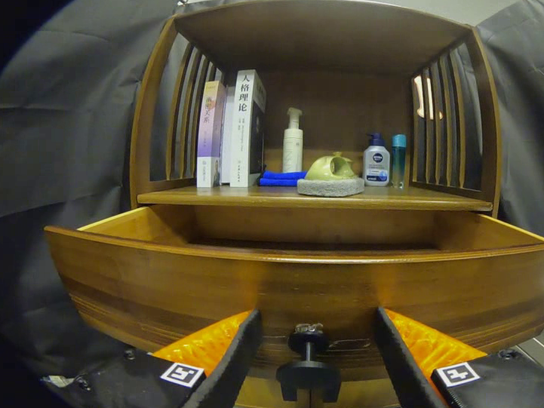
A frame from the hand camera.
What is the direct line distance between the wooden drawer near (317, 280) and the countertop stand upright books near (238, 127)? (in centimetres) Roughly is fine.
38 centimetres.
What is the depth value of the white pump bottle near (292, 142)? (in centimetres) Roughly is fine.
52 centimetres.
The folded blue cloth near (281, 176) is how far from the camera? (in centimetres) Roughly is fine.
47 centimetres.
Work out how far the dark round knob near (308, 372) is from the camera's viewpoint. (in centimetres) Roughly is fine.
10 centimetres.
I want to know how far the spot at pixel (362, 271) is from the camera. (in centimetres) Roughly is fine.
13 centimetres.
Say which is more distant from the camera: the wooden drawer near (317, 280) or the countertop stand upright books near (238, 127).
The countertop stand upright books.
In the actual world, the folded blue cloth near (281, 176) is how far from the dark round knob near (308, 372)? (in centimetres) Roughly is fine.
41 centimetres.
